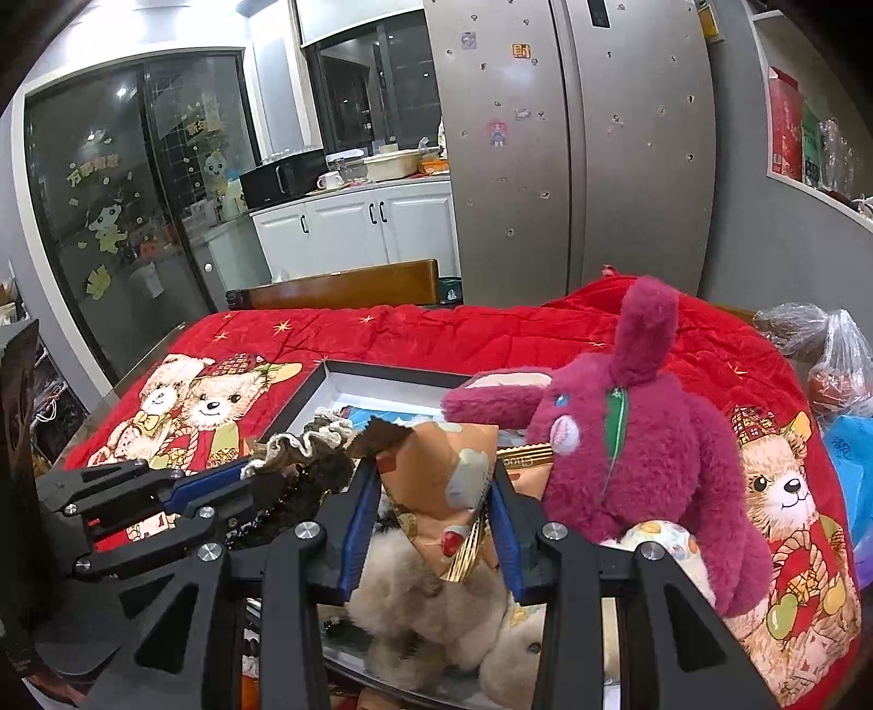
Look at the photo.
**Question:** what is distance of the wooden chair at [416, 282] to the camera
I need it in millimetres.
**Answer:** 506 millimeters.

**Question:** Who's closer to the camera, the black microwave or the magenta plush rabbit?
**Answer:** The magenta plush rabbit.

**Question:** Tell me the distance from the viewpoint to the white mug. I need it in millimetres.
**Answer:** 1553 millimeters.

